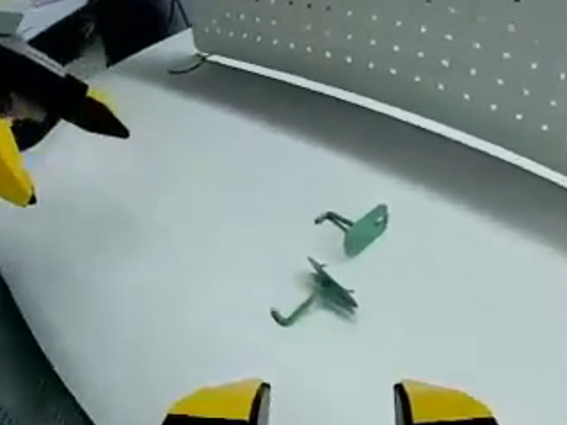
Has point column 351, row 111 got more than 0.29m of space between it and the camera? Yes or no?
Yes
Has point column 400, row 128 got more than 0.6m of space between it and the camera? Yes or no?
No
Has point column 223, row 347 got more than 0.46m of space between it and the camera? Yes or no?
No
